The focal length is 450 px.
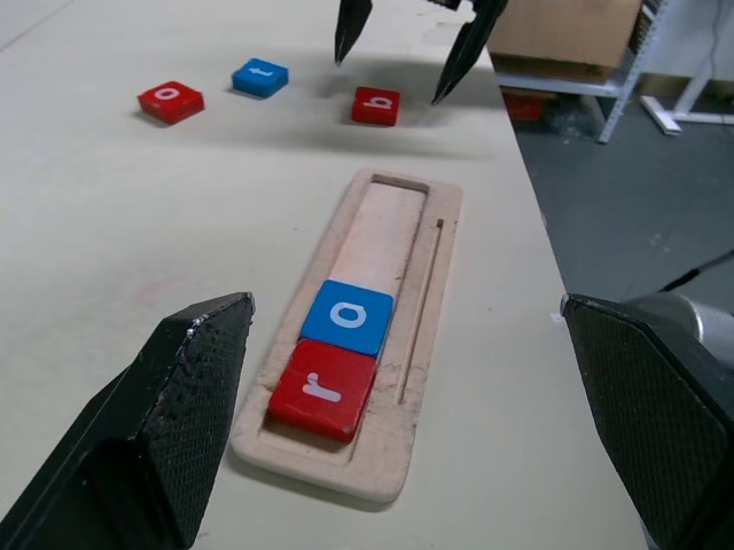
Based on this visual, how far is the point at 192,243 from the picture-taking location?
0.213 meters

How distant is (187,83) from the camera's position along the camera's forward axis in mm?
321

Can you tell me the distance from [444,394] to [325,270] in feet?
0.246

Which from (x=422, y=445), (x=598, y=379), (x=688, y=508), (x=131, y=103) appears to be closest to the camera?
(x=688, y=508)

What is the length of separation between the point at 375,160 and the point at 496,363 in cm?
14.7

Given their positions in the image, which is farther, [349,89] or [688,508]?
[349,89]

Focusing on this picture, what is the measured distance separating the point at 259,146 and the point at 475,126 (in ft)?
0.480

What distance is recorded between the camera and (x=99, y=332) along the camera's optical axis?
177 mm

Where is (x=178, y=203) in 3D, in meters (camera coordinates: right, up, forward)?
(-0.097, 0.038, 0.232)

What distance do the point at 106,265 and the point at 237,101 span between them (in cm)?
16.1

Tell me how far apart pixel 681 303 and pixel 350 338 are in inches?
11.81

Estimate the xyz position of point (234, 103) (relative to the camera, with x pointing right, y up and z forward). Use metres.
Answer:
(-0.089, 0.119, 0.306)

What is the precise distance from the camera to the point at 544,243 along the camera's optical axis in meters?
0.232

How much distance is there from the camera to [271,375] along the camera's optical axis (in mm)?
165

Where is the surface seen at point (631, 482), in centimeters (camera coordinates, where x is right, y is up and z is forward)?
(4.6, -3.6, 7.7)

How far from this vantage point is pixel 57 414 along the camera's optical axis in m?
0.154

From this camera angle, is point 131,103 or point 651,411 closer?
point 651,411

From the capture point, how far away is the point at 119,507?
58 mm

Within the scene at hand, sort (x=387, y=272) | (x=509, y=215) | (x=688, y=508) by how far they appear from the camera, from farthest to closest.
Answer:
(x=509, y=215) > (x=387, y=272) > (x=688, y=508)

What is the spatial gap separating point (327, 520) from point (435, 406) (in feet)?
0.180

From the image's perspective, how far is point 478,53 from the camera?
29.0 cm

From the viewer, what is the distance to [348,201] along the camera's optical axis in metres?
0.239

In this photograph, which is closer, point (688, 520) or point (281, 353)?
point (688, 520)
